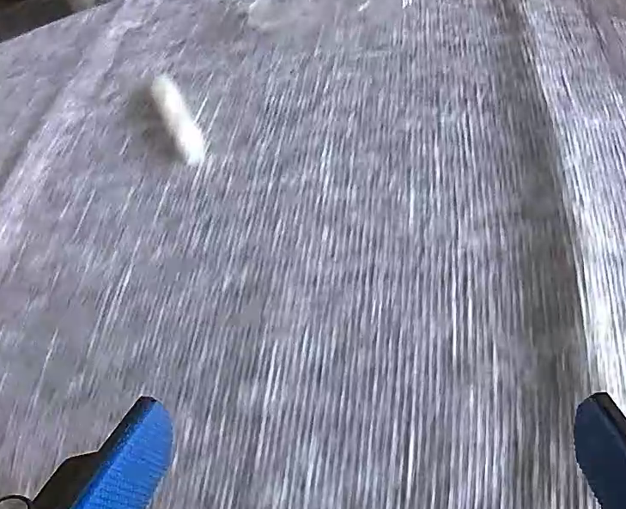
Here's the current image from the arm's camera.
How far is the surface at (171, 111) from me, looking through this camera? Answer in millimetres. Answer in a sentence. From the lens, the surface at (171, 111) is about 274 mm away.
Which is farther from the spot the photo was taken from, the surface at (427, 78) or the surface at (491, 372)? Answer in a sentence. Measured from the camera, the farther of the surface at (427, 78) and the surface at (491, 372) is the surface at (427, 78).
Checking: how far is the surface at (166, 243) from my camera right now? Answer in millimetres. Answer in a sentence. Relative to the camera, the surface at (166, 243) sits at a depth of 235 mm.
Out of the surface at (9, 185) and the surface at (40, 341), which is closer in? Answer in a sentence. Looking at the surface at (9, 185) and the surface at (40, 341), what sits nearer the lens is the surface at (40, 341).
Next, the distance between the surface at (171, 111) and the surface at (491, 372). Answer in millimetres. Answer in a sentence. Measured in 3D, the distance from the surface at (171, 111) to the surface at (491, 372) is 210 mm.
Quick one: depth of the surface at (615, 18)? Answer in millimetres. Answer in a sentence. The range from the camera to the surface at (615, 18) is 257 mm.
